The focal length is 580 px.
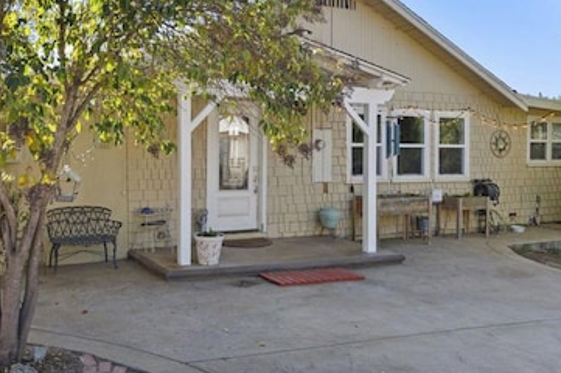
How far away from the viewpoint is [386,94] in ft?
29.4

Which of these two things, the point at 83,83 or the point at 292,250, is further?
the point at 292,250

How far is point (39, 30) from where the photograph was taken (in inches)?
163

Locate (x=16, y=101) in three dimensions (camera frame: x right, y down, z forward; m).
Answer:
(-1.45, -0.46, 3.04)

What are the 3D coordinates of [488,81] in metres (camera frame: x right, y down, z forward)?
(3.98, -2.05, 11.79)

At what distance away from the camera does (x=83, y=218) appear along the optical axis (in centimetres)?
797

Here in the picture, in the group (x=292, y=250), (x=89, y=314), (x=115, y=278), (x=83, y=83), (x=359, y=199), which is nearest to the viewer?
(x=83, y=83)

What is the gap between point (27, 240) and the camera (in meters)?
3.99

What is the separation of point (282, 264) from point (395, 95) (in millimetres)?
4837

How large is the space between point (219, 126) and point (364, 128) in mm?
2244

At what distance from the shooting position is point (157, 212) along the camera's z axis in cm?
869

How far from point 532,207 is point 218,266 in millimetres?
8348

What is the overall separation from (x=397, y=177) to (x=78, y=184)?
6069 millimetres

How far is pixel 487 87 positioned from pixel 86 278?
28.5 ft

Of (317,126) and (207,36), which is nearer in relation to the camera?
(207,36)

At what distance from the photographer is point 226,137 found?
9.36 metres

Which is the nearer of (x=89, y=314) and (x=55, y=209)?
(x=89, y=314)

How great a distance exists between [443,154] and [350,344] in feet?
24.4

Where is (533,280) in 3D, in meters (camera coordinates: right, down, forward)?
(3.27, 1.21, 8.23)

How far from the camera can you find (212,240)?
297 inches

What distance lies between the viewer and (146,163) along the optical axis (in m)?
8.51

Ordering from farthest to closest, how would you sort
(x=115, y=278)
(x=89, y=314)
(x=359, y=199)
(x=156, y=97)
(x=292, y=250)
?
(x=359, y=199) > (x=292, y=250) > (x=115, y=278) > (x=89, y=314) > (x=156, y=97)

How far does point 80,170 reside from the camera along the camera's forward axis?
7.95 meters
